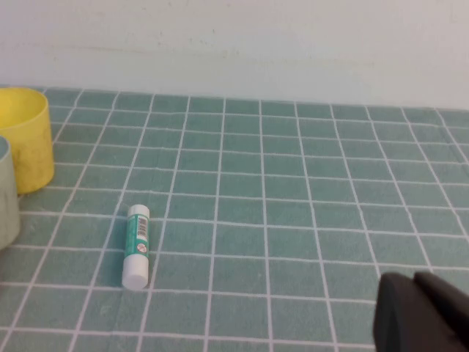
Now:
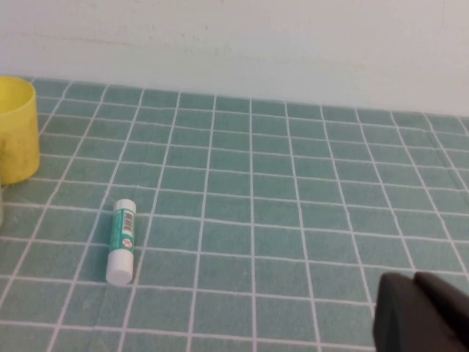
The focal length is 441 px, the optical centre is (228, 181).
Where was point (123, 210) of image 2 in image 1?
[137, 216]
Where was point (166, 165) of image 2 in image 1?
[178, 169]
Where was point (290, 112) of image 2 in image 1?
[300, 112]
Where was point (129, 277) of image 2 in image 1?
[144, 282]
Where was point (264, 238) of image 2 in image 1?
[278, 239]
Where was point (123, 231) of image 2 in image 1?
[137, 236]
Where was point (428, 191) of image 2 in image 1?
[442, 186]
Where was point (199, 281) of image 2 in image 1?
[214, 283]
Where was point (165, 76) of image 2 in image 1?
[175, 81]
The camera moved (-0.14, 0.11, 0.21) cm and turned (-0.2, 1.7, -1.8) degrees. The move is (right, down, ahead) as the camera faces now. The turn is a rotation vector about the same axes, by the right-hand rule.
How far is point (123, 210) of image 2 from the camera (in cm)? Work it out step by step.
Same point in image 1: (137, 216)
Lens distortion: small
Corrected for the turn = (137, 216) rotated by (0.2, -1.7, 1.8) degrees = (122, 212)
Shift in y = 212 - 210 = 2 px, too small to triangulate
Estimated depth: about 40.0 cm
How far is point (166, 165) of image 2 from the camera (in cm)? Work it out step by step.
Same point in image 1: (178, 169)
Lens distortion: small
Corrected for the turn = (178, 169) rotated by (0.2, -1.7, 1.8) degrees = (165, 166)
Shift in x = 165 - 166 = -1 px, too small to triangulate
Estimated depth: about 48.6 cm
